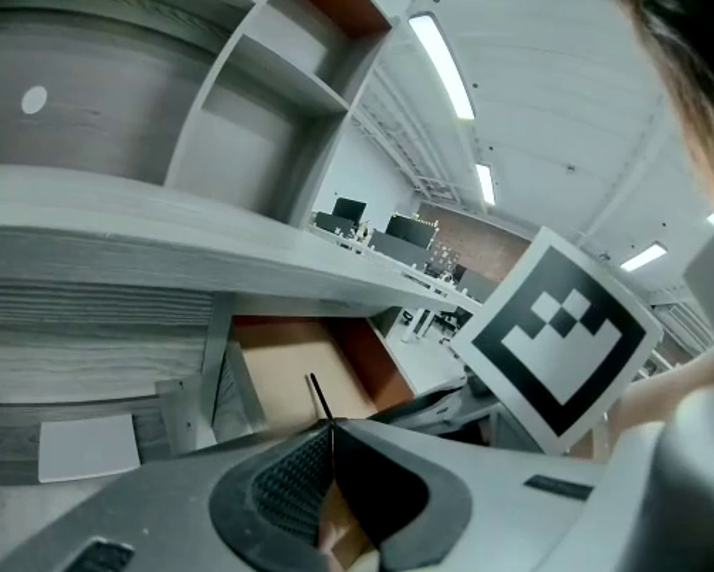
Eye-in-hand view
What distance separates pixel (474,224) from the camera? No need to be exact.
Around 4.6 m.
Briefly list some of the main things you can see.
Cabinet with shelves, open drawer, black-and-white marker, desks, monitors, ceiling lights.
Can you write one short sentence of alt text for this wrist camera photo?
A gripper in front of a grey wooden cabinet with an open drawer, in a bright office with desks and monitors behind.
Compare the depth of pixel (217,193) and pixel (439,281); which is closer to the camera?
Pixel (217,193).
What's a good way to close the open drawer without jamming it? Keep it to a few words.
Push its front gently and evenly.
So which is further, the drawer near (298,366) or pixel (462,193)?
Pixel (462,193).
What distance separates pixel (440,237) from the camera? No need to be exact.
Around 5.1 m.
